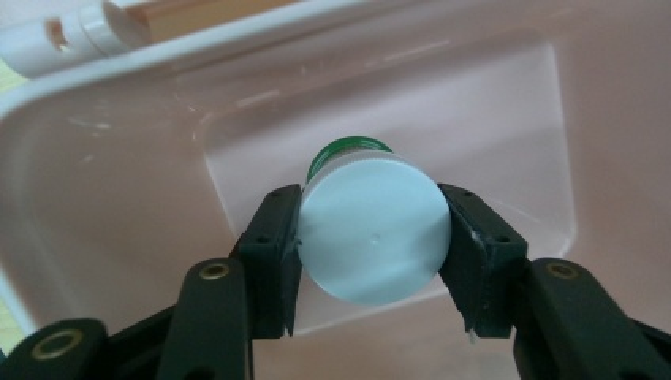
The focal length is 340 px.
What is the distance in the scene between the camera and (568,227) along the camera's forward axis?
21.4 centimetres

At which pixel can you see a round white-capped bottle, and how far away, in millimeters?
[372,233], 90 millimeters

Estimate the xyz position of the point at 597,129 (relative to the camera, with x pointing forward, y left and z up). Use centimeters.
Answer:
(18.4, -14.1, 3.3)

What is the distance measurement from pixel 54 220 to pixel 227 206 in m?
0.11

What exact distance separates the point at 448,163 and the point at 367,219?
12.7 cm

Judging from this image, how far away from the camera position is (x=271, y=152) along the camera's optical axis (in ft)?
0.63

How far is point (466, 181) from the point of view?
203mm

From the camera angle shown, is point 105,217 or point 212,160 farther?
point 212,160

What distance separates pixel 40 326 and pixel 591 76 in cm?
24.4

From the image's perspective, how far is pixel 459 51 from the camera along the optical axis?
18.5 cm

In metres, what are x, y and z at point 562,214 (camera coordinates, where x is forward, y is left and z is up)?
(0.213, -0.142, -0.015)

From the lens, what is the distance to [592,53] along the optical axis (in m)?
0.18

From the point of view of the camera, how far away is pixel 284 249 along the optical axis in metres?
0.08

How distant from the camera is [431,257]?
9.2 cm

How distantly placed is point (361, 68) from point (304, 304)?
0.478ft

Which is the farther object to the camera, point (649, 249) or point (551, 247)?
point (551, 247)

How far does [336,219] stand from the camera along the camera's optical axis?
8.9 cm

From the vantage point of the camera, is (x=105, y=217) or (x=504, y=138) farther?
(x=504, y=138)

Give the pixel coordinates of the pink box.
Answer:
(119, 173)
